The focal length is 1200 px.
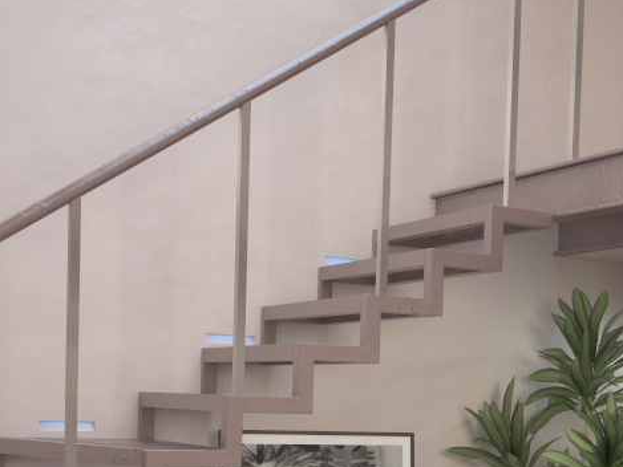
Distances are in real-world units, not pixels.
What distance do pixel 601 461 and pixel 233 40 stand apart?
7.36 feet

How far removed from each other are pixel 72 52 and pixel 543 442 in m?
2.68

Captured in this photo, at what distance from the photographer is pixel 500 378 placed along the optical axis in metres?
5.53

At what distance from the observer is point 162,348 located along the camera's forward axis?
4.85 m

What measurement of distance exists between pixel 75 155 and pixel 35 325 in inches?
26.0

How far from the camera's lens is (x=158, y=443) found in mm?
4388

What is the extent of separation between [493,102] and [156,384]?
2.05m

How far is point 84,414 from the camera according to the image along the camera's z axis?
4.69 m

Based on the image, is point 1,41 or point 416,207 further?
point 416,207

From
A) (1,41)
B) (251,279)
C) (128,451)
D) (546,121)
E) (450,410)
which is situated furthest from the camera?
(546,121)

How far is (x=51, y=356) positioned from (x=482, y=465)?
6.61 ft

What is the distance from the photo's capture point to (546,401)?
5.64 m

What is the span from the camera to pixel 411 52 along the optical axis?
216 inches

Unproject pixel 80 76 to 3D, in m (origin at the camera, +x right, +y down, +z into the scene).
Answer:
(-0.85, -0.57, 4.84)

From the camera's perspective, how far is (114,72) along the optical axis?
490 centimetres

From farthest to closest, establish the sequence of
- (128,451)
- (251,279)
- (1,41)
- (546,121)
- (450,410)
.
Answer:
(546,121) > (450,410) > (251,279) > (1,41) > (128,451)

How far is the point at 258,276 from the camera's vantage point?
5.06m

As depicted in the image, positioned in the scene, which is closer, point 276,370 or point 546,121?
point 276,370

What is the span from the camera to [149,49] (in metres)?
4.97

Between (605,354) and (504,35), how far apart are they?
1.54 m

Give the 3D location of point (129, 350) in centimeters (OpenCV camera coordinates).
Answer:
(-71, 46, 479)

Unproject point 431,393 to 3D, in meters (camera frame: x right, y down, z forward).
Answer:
(0.53, 0.71, 5.37)

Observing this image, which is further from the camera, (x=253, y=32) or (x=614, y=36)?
(x=614, y=36)
